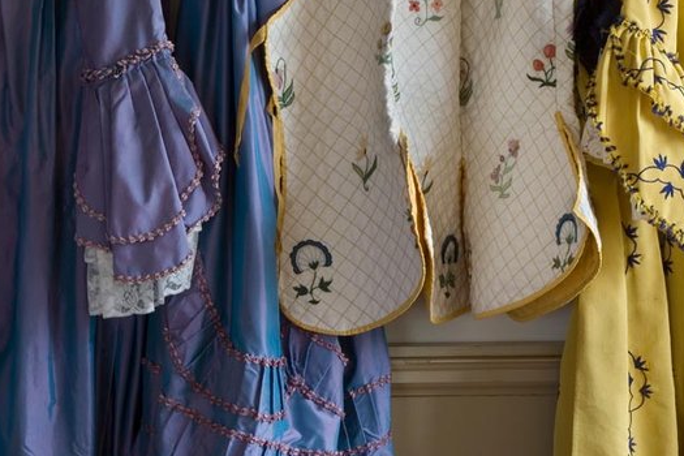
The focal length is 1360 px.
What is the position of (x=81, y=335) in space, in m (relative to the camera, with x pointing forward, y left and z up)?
(1.84, 0.35, -0.15)

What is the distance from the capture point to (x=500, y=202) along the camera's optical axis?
1881 mm

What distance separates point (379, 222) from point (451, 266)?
0.14 m

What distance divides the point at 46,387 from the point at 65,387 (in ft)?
0.10

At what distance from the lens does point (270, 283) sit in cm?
183

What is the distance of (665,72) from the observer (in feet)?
5.87

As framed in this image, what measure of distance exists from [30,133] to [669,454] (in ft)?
3.20

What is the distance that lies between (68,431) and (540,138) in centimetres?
75

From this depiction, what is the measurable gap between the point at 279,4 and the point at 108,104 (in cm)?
29

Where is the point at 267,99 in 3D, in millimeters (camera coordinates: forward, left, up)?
(1865, 102, 176)

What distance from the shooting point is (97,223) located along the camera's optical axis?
5.72ft

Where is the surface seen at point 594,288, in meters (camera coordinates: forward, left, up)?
(1.89, -0.35, -0.08)

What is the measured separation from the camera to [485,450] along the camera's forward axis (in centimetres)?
206

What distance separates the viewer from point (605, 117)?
1800 mm

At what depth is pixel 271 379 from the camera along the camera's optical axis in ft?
5.96

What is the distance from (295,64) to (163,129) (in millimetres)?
229

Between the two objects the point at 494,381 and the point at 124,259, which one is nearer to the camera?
the point at 124,259

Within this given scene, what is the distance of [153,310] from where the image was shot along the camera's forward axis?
1787 millimetres

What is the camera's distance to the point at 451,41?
1.92 metres
